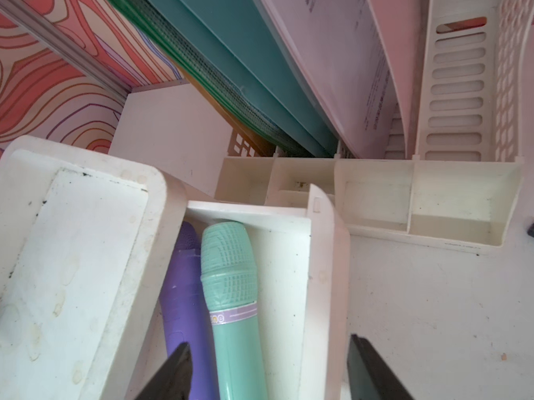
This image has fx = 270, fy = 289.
Could you tell me how far to the left or right the green microphone at pixel [234, 296] is from the fingers, in mm?
left 27 millimeters
How far must the jaws travel forward to reach the level of the green microphone at pixel [234, 296], in mm?
around 83 millimeters
